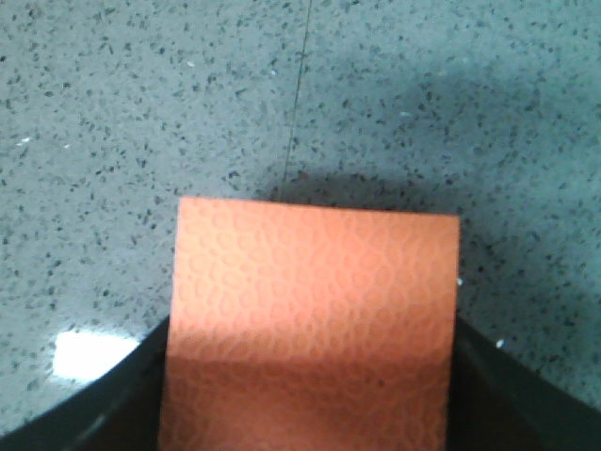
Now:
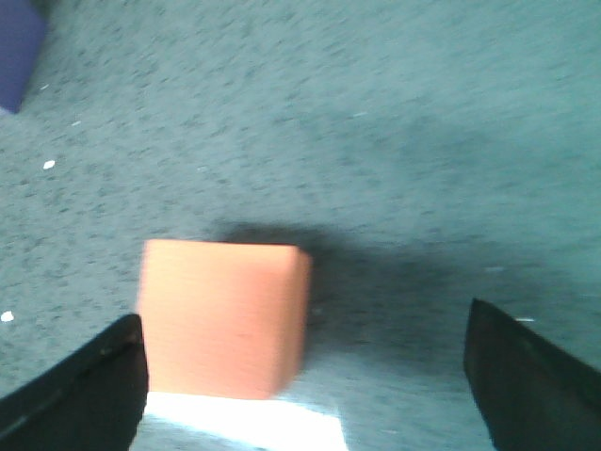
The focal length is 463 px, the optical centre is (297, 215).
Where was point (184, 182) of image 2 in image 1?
out of view
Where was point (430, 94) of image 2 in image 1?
out of view
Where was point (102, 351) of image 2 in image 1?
on the gripper
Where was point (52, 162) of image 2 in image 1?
out of view
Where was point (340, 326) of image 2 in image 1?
out of view
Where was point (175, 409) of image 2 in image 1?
out of view
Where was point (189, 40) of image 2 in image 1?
out of view
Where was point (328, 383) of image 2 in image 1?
out of view
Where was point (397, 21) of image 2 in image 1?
out of view
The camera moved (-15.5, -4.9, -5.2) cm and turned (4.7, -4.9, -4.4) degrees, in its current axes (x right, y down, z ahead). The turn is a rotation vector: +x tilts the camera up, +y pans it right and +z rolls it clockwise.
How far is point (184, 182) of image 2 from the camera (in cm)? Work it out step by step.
In image 1: out of view, so can't triangulate
Depth by eye ≈ 25.3 cm
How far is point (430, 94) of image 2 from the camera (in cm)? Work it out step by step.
In image 1: out of view, so can't triangulate
Depth by eye ≈ 24.5 cm
